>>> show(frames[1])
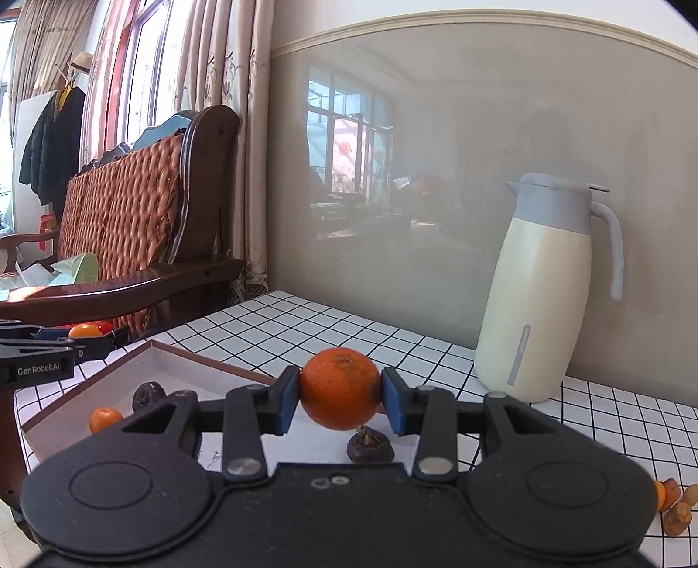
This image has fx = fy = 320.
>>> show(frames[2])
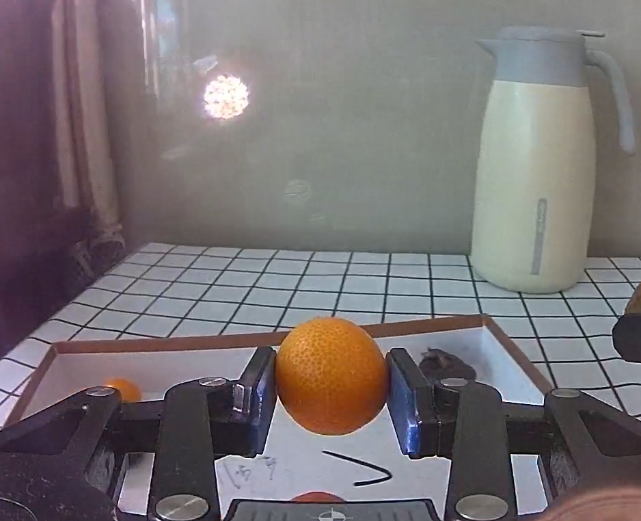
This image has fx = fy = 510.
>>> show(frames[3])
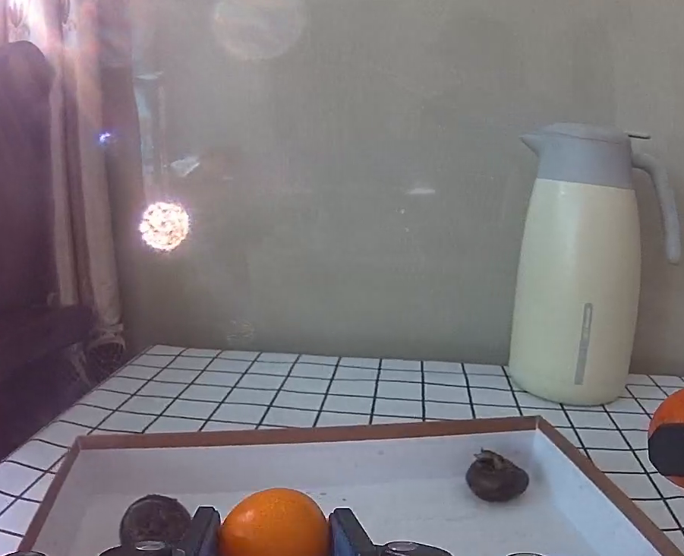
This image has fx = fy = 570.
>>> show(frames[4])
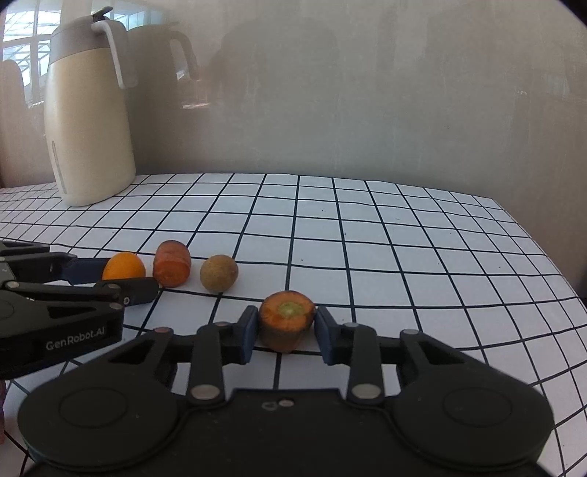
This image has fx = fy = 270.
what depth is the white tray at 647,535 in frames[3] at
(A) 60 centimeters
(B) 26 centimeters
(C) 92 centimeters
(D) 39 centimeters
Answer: B
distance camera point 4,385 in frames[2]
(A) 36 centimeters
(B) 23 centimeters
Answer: A
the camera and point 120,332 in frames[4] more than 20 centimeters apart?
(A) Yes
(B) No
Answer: B
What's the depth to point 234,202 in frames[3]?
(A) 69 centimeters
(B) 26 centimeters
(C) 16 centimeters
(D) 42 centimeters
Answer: A
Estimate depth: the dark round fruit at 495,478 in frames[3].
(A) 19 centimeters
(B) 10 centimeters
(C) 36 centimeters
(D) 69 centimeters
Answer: C
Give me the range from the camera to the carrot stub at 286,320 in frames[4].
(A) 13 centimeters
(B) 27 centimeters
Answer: A
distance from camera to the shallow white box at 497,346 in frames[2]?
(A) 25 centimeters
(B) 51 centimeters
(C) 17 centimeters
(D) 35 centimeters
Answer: D
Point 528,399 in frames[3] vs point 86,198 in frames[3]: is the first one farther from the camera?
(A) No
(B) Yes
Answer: A
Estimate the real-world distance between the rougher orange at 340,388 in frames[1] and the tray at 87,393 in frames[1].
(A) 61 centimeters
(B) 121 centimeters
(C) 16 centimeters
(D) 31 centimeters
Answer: D
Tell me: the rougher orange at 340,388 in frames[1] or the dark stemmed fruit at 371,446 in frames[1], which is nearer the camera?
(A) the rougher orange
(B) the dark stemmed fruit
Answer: A
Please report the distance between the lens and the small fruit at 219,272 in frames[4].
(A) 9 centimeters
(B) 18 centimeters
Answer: B
